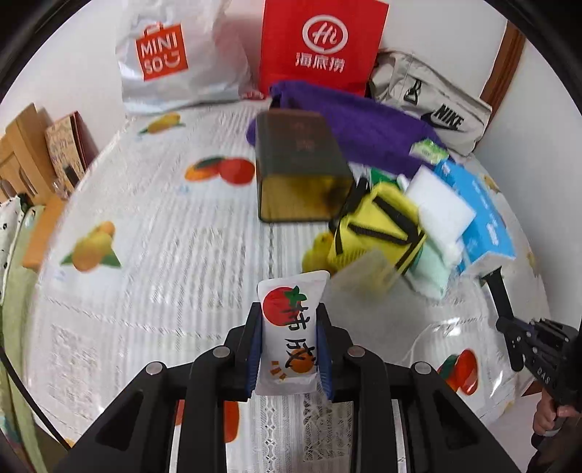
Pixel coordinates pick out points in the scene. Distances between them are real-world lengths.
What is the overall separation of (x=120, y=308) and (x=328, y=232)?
0.204 meters

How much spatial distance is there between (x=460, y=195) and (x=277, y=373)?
27.7 centimetres

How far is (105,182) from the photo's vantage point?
21.4cm

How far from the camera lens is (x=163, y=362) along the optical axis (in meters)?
0.134

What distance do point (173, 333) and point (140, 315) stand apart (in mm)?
35

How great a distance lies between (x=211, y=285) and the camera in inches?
6.72

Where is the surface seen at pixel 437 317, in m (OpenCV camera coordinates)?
(0.148, 0.064, 0.178)

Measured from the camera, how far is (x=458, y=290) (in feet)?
0.646

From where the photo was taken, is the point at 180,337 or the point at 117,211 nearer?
the point at 180,337

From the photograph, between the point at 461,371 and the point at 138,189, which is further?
the point at 138,189

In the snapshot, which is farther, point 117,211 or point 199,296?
point 117,211

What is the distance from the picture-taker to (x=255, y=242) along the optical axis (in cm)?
19.6

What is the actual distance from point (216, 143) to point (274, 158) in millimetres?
151

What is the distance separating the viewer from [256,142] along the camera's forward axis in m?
0.198

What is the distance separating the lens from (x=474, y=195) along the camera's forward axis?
0.204m

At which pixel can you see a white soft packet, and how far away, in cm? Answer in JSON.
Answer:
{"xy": [288, 334], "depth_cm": 10.6}

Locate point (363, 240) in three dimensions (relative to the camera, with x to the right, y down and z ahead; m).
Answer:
(0.065, -0.010, 0.184)

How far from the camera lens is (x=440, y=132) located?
373 millimetres

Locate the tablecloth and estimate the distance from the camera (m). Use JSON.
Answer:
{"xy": [163, 254], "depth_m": 0.178}
